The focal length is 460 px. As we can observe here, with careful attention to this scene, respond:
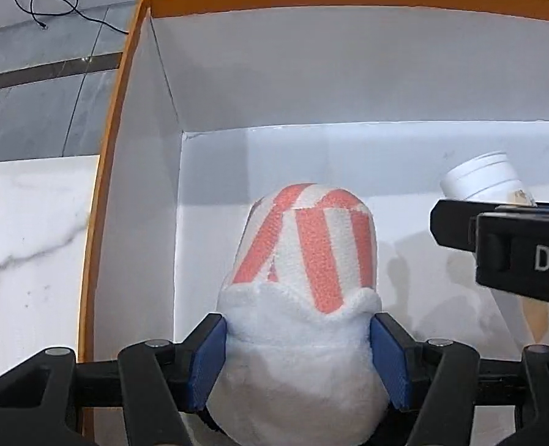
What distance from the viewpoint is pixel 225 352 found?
0.459ft

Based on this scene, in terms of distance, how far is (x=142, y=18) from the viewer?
0.199m

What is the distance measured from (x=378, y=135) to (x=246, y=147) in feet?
0.289

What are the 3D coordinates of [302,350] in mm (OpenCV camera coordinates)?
(8, 39, 135)

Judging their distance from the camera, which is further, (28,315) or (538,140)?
(538,140)

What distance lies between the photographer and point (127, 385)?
8.3 cm

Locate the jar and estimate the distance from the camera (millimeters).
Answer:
(481,182), 161 millimeters

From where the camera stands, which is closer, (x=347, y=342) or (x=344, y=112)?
(x=347, y=342)

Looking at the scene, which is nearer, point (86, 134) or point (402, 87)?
point (402, 87)

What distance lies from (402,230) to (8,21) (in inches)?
48.61

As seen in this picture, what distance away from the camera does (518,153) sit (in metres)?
0.288

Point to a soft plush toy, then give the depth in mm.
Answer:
(304, 289), 140 mm

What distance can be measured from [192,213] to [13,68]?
978 millimetres

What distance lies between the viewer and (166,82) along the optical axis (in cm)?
25.1

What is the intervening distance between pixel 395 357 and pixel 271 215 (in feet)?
0.215

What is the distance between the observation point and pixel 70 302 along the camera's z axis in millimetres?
251

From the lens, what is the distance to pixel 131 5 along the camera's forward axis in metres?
1.031

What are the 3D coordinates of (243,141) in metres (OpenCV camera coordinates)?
(-0.020, -0.054, 0.296)

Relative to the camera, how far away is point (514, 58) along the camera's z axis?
0.242 meters
